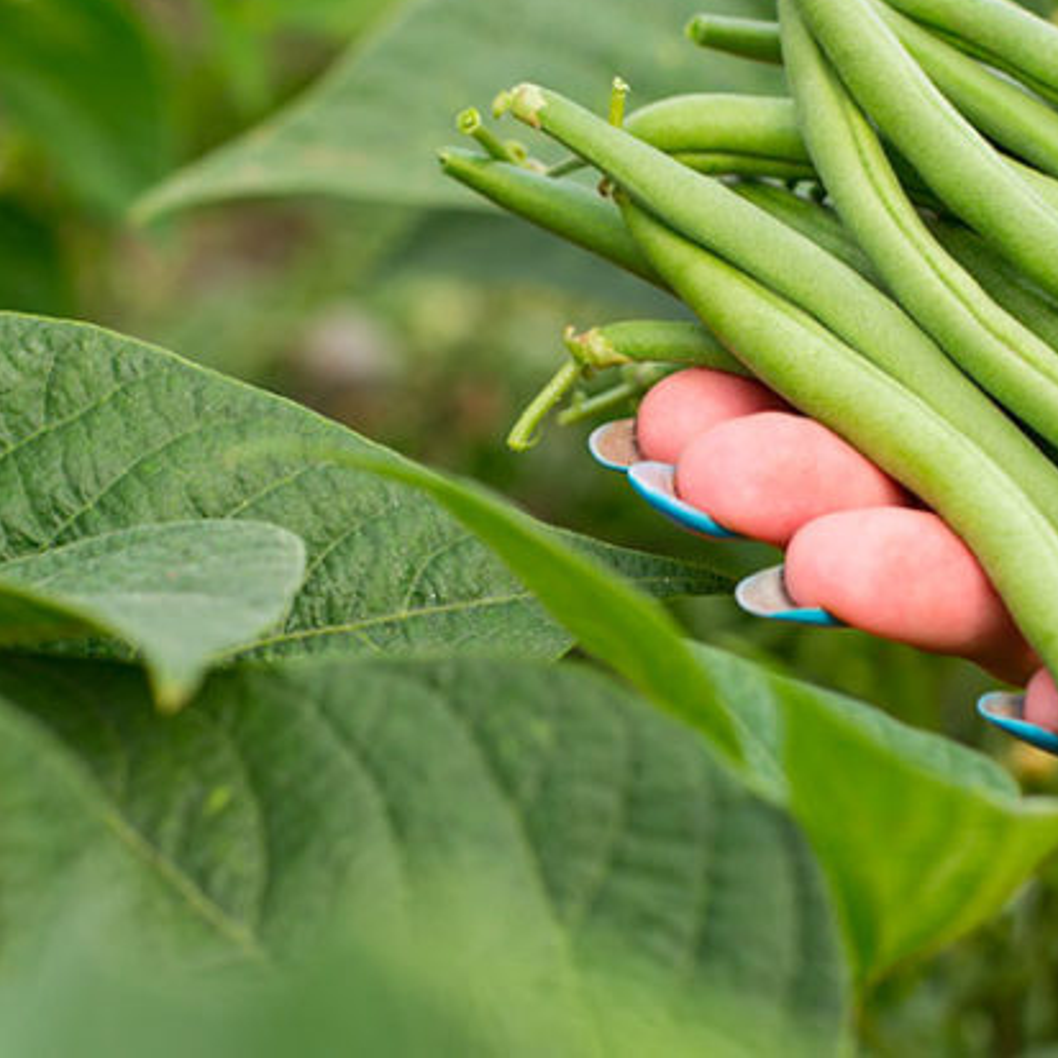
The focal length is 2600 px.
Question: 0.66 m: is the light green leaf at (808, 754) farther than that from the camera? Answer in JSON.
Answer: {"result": false}

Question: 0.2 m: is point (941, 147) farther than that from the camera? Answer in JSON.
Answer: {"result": true}

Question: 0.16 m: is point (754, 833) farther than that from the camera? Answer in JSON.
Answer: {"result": true}

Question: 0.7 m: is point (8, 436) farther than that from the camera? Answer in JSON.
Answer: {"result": false}

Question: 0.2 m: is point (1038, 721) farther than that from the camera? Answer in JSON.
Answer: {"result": true}

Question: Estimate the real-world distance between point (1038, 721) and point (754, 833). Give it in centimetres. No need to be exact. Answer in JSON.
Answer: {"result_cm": 8}

